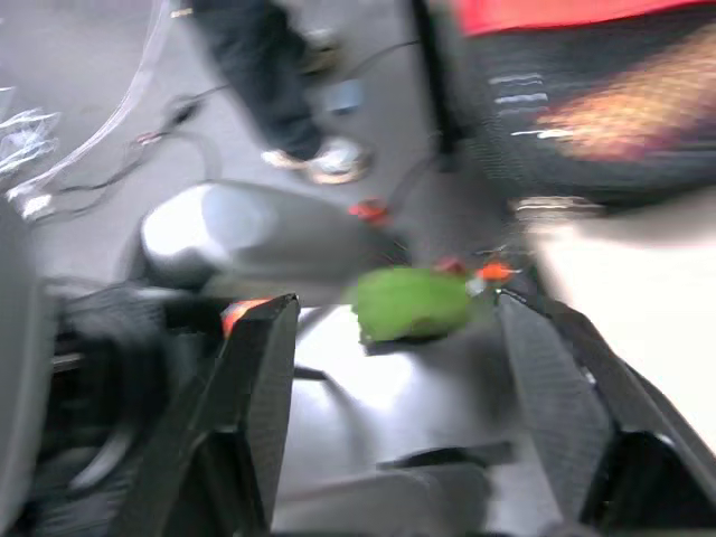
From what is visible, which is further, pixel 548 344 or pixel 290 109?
pixel 290 109

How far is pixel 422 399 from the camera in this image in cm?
86.3

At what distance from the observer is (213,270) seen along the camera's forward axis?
266mm

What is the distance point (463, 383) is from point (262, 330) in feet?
2.730

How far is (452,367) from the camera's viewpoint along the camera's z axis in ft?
2.826

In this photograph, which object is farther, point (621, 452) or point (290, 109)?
point (290, 109)

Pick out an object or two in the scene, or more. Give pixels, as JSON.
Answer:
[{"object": "green zipper charm", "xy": [408, 303]}]

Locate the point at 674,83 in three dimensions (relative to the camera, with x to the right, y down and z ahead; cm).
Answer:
(11.7, -6.7, 15.7)

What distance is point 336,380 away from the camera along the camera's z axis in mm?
911

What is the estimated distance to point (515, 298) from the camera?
9.9 centimetres

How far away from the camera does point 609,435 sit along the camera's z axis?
6.2cm

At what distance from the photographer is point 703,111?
153 mm

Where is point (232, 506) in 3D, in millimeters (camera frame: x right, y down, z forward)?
(-18, 36, 66)

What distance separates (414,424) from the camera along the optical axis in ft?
2.804

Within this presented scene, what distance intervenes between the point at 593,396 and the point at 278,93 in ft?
3.136

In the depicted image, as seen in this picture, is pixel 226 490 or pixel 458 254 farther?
pixel 458 254
